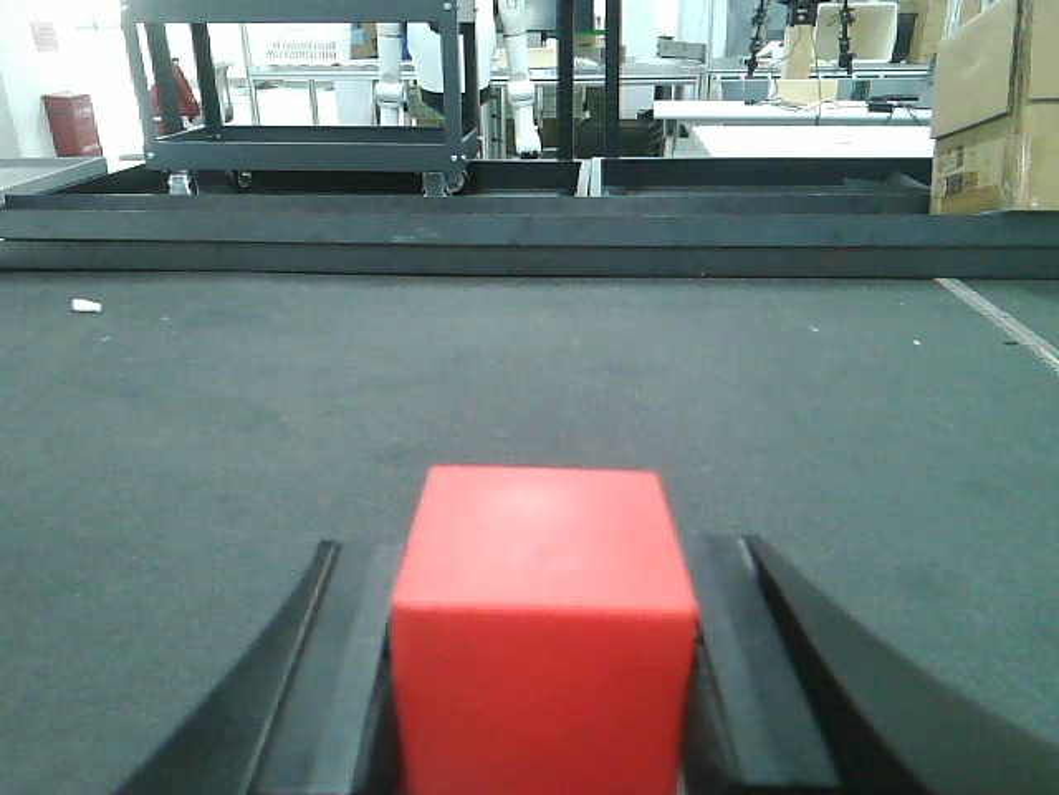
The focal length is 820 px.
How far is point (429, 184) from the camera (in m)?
1.721
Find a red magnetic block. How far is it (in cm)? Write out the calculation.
Position in the image: (546, 620)
Edges: (391, 631), (695, 631)
Apparent size = 695 - 391 = 304 px
True size ~ 3.3 cm
Distance from the camera = focal length * true size / apparent size = 820 * 3.3 / 304 = 8.9 cm
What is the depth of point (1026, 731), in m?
0.366
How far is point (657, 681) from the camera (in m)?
0.090
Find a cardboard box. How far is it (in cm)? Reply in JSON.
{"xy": [998, 67], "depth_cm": 92.3}
